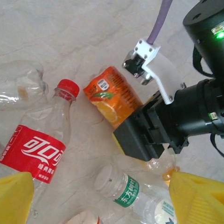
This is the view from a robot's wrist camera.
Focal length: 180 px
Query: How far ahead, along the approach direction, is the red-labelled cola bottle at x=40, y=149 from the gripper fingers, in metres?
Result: 0.087 metres.
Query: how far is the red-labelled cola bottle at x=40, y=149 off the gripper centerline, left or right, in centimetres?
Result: Left 6.3 centimetres.
